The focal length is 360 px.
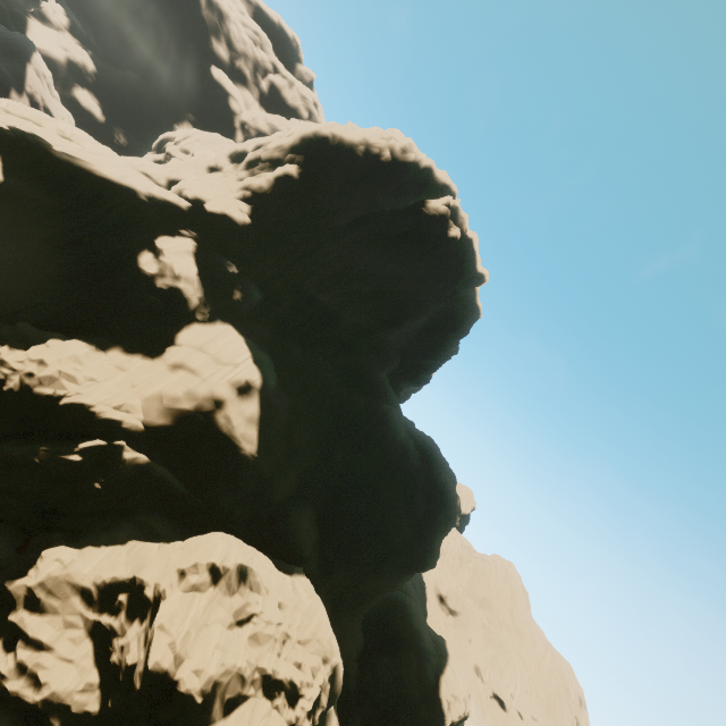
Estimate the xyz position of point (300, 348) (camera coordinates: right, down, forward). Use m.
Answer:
(-5.94, -1.34, 34.25)

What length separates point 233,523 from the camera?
27.2 meters

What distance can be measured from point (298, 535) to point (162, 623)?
48.3ft

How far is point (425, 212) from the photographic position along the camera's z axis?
3200 centimetres

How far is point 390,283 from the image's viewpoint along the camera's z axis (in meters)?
35.9

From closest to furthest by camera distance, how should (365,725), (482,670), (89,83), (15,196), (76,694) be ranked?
(76,694), (15,196), (365,725), (482,670), (89,83)

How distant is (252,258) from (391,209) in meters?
12.9

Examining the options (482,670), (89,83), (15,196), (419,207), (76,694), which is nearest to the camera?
(76,694)

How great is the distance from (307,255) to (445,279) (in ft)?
47.6

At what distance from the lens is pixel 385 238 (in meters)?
31.8

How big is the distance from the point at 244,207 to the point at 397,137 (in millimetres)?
14938

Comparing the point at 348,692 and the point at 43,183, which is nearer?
the point at 43,183

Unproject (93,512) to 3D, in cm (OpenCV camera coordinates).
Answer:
(-1566, 867, 2109)

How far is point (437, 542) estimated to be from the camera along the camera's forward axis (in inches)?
1532

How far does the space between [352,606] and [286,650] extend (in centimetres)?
1850

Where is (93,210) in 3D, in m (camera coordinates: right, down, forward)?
(-16.71, -9.46, 22.52)

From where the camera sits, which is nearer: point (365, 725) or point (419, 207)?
point (419, 207)

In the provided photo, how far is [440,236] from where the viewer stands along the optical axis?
33.3 meters

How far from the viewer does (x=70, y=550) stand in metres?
18.2

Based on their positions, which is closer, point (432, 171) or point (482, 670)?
point (432, 171)

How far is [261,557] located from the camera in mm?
21938

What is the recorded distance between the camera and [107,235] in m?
23.2

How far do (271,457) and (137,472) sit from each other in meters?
9.36
